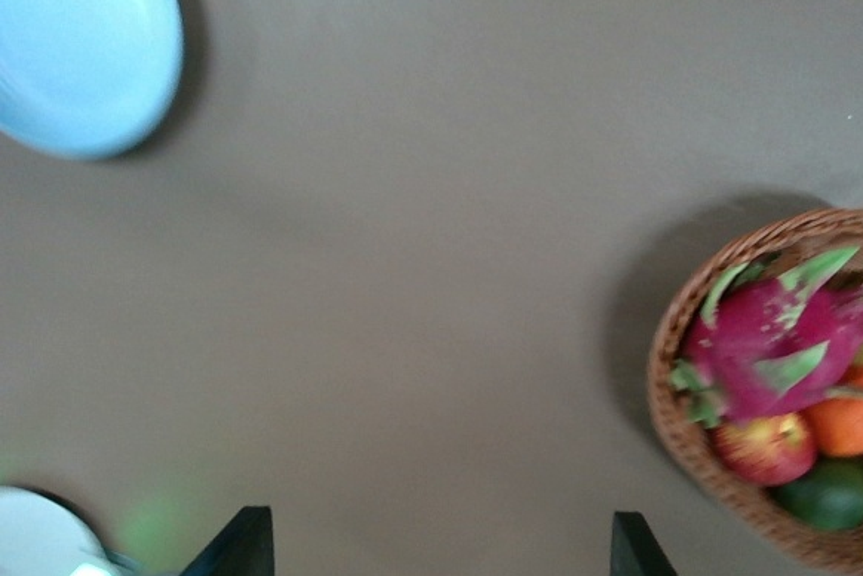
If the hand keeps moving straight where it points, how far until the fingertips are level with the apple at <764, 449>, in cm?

26.8 cm

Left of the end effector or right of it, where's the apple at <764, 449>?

right

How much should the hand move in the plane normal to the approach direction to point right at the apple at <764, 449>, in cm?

right: 22.7 cm, then down: 5.4 cm

